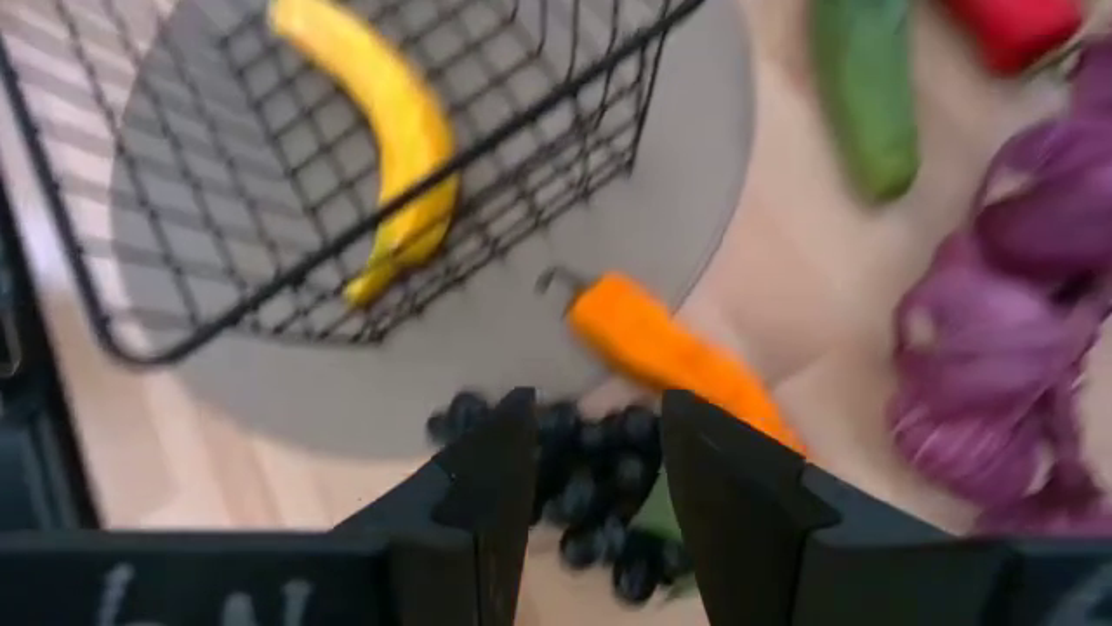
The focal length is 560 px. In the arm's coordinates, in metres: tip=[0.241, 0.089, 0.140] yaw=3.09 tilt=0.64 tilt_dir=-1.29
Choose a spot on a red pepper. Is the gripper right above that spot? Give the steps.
Red pepper: pixel (1020, 44)
Going straight down, the gripper lands at: (659, 431)
Error right in the picture: about 0.161 m
Error up in the picture: about 0.163 m
Picture right, in the arm's axes = (cos(yaw), sin(yaw)) = (cos(3.09), sin(3.09)) = (-0.999, 0.052)
Picture up, in the arm's axes = (-sin(yaw), cos(yaw)) = (-0.052, -0.999)
Move = error right * picture right + error up * picture up = 0.161 * (-0.999, 0.052) + 0.163 * (-0.052, -0.999) = (-0.169, -0.154) m
Goal = tip + move = (0.241, 0.089) + (-0.169, -0.154) = (0.072, -0.065) m
Length of the move = sqrt((-0.169)^2 + (-0.154)^2) = 0.229 m
Lined up (within 0.02 m)? 0.229 >= 0.02, so no
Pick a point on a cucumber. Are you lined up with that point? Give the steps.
Cucumber: pixel (852, 49)
Going straight down, the gripper lands at: (659, 431)
Error right in the picture: about 0.092 m
Error up in the picture: about 0.163 m
Picture right, in the arm's axes = (cos(yaw), sin(yaw)) = (cos(3.09), sin(3.09)) = (-0.999, 0.052)
Picture up, in the arm's axes = (-sin(yaw), cos(yaw)) = (-0.052, -0.999)
Move = error right * picture right + error up * picture up = 0.092 * (-0.999, 0.052) + 0.163 * (-0.052, -0.999) = (-0.100, -0.158) m
Goal = tip + move = (0.241, 0.089) + (-0.100, -0.158) = (0.141, -0.069) m
Length of the move = sqrt((-0.100)^2 + (-0.158)^2) = 0.187 m
Lined up (within 0.02 m)? 0.187 >= 0.02, so no
